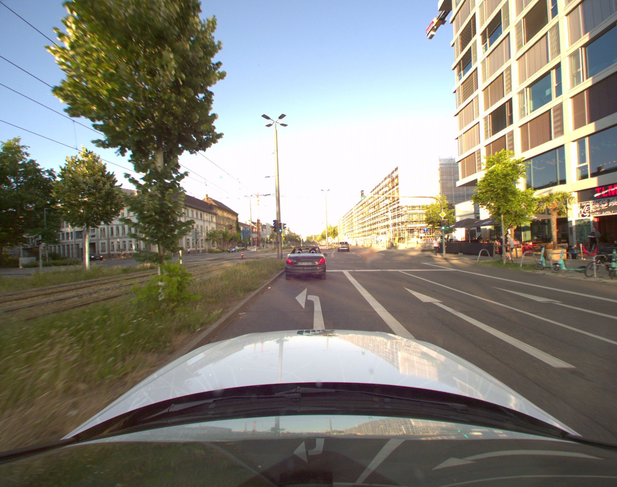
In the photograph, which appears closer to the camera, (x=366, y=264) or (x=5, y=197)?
(x=366, y=264)

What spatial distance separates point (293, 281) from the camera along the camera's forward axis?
9057 mm

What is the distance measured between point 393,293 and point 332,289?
186cm

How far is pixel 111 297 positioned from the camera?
6709 mm

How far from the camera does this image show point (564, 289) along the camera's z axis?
22.9 ft

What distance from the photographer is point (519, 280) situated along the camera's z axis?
8862 millimetres

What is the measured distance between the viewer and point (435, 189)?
5864 cm

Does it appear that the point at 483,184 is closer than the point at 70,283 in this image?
No

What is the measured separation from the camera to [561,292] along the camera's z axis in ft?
21.8

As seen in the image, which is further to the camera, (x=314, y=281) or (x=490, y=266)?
(x=490, y=266)

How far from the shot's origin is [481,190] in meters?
13.5

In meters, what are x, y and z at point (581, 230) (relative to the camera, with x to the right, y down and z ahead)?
(21.13, -0.88, 18.16)

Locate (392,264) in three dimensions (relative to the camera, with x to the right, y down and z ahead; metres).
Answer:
(5.36, 1.46, 15.50)

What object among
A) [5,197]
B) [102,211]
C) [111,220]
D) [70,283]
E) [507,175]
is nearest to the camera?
[70,283]

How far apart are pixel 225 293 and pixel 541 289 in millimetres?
9683

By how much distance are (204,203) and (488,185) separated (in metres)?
75.0

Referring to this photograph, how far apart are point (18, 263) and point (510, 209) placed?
202 feet

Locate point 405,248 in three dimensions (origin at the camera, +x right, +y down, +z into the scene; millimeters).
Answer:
(15161, 1061, 37619)

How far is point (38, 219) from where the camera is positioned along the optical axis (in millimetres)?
35362

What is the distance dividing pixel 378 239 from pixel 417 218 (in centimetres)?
1923

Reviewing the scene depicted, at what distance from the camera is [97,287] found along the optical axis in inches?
350

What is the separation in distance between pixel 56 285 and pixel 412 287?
552 inches

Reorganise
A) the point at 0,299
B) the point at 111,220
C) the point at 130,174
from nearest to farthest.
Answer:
the point at 130,174
the point at 0,299
the point at 111,220
